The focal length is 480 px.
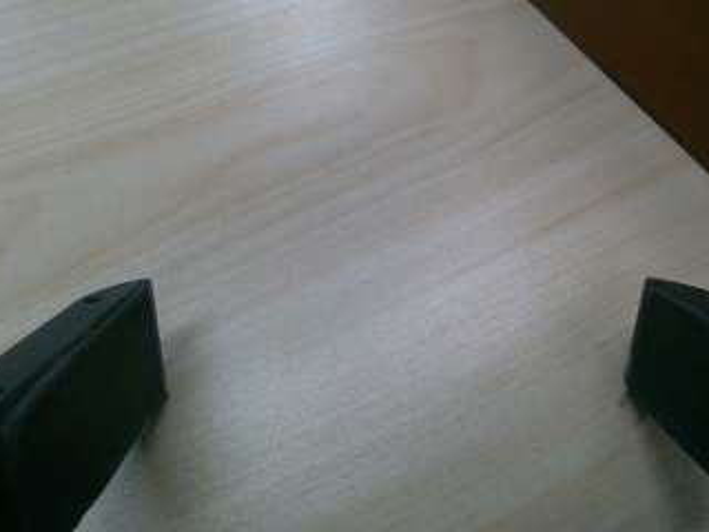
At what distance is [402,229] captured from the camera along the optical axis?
0.117 m

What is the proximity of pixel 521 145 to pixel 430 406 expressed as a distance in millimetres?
74

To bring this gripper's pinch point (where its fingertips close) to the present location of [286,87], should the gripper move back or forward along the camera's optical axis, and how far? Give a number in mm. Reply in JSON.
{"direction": "forward", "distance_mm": 24}

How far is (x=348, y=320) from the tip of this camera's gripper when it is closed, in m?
0.012

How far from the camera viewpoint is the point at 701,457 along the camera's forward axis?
74 millimetres

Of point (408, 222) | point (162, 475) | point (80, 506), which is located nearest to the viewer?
point (80, 506)

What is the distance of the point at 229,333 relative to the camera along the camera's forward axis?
0.348 ft

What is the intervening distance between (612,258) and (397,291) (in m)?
0.052

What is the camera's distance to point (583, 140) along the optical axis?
0.423 ft

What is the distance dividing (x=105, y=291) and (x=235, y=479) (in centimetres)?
4.4

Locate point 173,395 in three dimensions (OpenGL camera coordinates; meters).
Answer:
(-0.038, -0.027, -0.100)

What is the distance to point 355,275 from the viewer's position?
0.368 feet

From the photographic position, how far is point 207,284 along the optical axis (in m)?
0.111

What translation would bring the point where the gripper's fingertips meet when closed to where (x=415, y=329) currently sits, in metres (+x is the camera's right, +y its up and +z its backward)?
(0.006, -0.006, 0.007)

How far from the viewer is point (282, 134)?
13.0 cm

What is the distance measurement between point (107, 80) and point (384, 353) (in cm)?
11.2

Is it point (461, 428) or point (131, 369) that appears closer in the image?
point (131, 369)

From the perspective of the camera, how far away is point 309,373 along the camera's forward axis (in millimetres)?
102

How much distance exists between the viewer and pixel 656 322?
0.081m

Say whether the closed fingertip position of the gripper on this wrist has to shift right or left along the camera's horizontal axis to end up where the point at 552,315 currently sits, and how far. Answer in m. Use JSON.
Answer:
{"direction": "right", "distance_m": 0.037}

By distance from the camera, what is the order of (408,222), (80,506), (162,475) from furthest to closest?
(408,222)
(162,475)
(80,506)

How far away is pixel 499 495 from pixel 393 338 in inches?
1.45

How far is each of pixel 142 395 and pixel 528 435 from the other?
7.4 centimetres

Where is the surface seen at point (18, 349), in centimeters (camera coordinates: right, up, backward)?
(-4.4, -1.1, -6.2)

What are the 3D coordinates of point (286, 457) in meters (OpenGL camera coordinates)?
(-0.013, -0.038, -0.095)

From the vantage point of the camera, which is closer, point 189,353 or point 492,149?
point 189,353

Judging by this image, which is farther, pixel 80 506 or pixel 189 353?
pixel 189 353
